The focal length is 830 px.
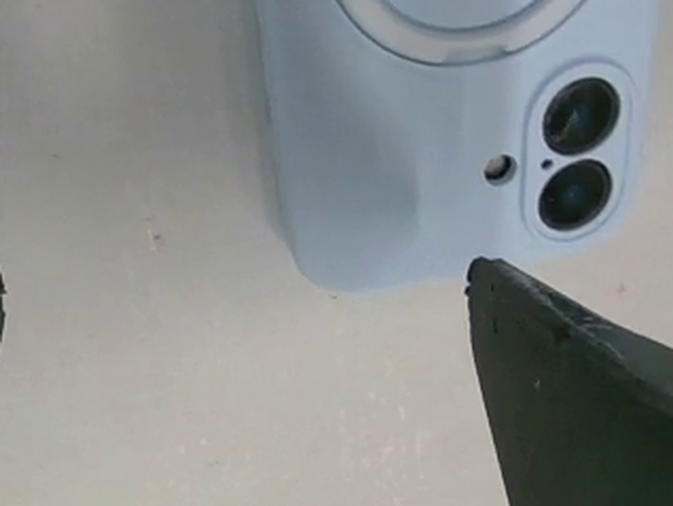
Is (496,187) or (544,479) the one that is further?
(496,187)

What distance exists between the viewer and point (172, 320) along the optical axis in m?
0.182

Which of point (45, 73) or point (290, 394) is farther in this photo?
point (290, 394)

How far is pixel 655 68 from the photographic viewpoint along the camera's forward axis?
18.0 centimetres

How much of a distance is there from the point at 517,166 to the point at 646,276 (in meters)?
0.056

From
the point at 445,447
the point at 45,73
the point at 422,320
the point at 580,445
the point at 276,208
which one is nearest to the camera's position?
the point at 580,445

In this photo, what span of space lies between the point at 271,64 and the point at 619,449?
3.71 inches

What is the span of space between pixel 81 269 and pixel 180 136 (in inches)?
1.43

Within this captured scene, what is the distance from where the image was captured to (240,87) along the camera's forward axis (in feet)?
0.519

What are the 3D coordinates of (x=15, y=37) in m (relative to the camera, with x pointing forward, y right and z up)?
(0.142, -0.058, 0.039)

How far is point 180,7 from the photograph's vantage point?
147mm

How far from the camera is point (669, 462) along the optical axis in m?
0.085

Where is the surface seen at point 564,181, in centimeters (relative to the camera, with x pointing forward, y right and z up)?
(18.0, 4.8, 1.6)

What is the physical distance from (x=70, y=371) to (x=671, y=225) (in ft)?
0.471

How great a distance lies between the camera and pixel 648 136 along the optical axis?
0.188 metres

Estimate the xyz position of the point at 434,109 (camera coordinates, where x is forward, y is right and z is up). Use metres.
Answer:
(0.165, 0.019, 0.029)

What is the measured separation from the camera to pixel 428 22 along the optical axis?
154 mm

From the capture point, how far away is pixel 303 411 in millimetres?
206

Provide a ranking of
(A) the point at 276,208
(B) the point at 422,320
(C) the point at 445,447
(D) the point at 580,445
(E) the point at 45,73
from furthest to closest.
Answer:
(C) the point at 445,447 > (B) the point at 422,320 > (A) the point at 276,208 > (E) the point at 45,73 > (D) the point at 580,445

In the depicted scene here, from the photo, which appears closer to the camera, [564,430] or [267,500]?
[564,430]

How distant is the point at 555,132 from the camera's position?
0.173 m

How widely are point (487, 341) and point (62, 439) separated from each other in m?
0.106

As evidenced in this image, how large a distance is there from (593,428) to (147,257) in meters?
0.101
